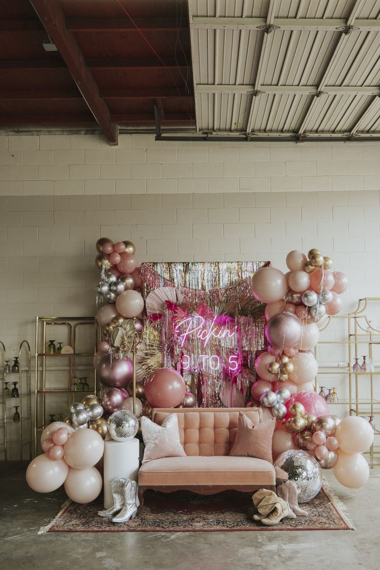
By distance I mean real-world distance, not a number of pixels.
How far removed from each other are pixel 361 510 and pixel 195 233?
3517 mm

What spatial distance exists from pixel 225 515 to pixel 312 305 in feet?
7.12

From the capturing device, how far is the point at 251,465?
4.26 m

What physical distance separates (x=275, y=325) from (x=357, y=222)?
2136mm

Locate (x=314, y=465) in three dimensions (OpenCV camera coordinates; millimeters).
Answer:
(1089, 1574, 4375)

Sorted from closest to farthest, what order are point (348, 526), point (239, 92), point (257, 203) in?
point (348, 526) < point (239, 92) < point (257, 203)

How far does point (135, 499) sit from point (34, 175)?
160 inches

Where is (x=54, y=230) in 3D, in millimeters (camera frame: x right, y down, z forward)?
(-1707, -689, 6309)

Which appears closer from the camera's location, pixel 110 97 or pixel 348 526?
pixel 348 526

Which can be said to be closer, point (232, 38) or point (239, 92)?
point (232, 38)

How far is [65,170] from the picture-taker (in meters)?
6.29

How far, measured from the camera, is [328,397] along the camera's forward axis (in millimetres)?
5832

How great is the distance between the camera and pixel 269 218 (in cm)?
625

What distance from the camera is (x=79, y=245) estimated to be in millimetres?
6285

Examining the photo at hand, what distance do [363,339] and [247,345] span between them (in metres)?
1.53

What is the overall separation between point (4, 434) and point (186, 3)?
5110mm

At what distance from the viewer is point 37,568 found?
11.0ft

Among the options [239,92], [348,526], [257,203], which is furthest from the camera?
[257,203]

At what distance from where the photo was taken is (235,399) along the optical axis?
18.6ft

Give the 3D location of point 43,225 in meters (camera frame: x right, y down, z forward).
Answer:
(-1.85, -0.76, 6.32)

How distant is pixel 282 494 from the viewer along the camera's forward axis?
427 cm

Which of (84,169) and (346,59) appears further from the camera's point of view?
(84,169)

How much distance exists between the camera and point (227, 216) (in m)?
6.25
